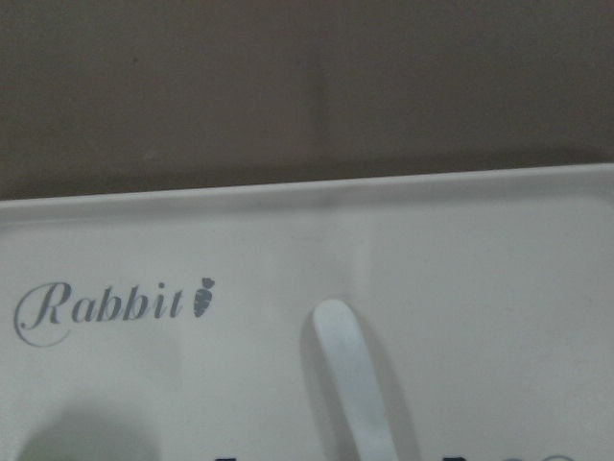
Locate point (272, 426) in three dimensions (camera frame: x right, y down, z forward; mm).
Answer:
(-15, 82, 189)

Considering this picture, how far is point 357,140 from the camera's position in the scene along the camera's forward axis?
182mm

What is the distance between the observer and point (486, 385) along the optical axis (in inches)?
7.31

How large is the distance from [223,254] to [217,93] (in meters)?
0.066

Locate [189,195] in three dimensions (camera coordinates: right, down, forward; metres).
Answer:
(-0.047, -0.015, 0.180)

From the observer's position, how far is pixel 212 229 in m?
0.184

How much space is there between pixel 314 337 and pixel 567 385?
0.107m

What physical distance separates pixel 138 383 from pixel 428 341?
123 mm

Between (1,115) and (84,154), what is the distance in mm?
39

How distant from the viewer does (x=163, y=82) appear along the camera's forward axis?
18.2 cm

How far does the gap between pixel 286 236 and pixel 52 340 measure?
10.9 centimetres

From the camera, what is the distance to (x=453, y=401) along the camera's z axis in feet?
0.612

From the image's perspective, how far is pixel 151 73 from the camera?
182mm

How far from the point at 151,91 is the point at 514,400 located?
7.78 inches

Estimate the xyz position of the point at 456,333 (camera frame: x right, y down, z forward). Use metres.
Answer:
(0.062, 0.042, 0.185)

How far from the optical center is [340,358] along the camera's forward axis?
0.187m

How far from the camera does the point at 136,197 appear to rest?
18.0 centimetres

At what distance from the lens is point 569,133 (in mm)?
180
